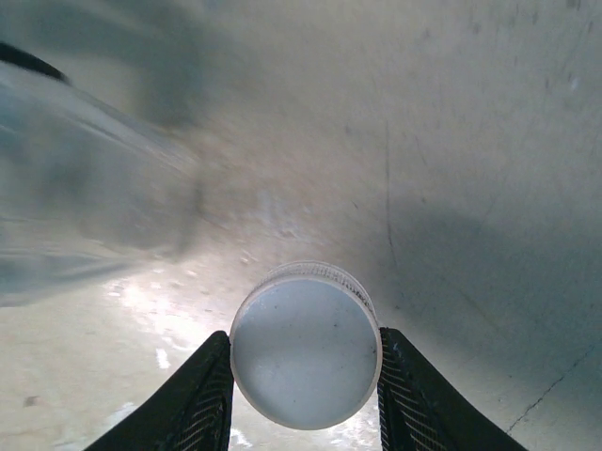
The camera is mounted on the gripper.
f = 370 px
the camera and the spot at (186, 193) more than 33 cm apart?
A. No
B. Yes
A
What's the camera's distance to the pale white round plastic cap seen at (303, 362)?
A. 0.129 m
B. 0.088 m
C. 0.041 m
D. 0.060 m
B
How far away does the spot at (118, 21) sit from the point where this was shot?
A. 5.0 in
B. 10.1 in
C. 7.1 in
C
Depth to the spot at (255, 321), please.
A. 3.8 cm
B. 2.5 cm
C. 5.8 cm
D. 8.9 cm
D
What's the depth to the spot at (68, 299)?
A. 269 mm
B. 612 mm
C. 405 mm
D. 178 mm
D
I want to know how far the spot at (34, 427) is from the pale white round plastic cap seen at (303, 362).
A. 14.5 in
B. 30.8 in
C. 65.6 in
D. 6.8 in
D
